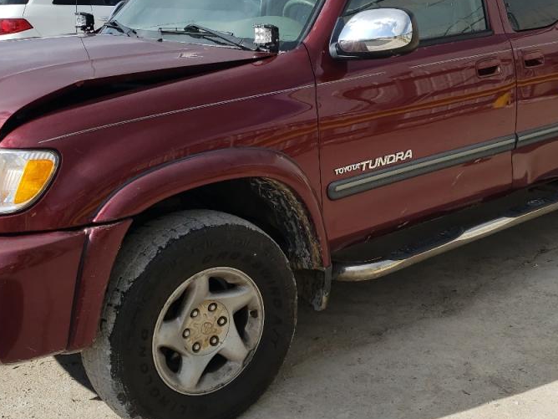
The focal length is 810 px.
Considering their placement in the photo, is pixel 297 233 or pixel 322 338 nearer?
pixel 297 233

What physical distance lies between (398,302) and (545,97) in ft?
4.28

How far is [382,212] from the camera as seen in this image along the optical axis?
3.57 m

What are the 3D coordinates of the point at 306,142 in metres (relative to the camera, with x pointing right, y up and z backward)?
(0.11, 0.26, -3.18)

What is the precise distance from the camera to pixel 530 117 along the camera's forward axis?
13.4ft

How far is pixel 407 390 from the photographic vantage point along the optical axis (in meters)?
3.38

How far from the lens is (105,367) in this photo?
2818 mm

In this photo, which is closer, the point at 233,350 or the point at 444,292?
the point at 233,350

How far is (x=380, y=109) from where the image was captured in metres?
3.41

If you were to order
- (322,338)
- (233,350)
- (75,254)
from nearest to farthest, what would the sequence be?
(75,254)
(233,350)
(322,338)

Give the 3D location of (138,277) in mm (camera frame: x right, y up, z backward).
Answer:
(-467, -222, -2751)

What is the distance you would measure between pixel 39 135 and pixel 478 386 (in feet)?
6.60

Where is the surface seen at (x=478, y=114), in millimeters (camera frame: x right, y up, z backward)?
(947, 448, -3816)

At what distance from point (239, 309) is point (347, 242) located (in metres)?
0.62

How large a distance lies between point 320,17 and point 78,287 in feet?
4.85

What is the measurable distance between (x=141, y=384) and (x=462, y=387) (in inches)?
52.6

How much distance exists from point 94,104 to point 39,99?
0.58 ft

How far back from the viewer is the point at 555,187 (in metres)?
4.60

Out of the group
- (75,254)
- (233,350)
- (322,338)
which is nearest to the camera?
(75,254)

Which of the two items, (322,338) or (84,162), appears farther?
(322,338)

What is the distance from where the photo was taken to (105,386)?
2868mm

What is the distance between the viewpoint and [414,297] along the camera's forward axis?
431 centimetres

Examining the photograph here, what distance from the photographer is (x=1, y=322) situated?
8.44ft
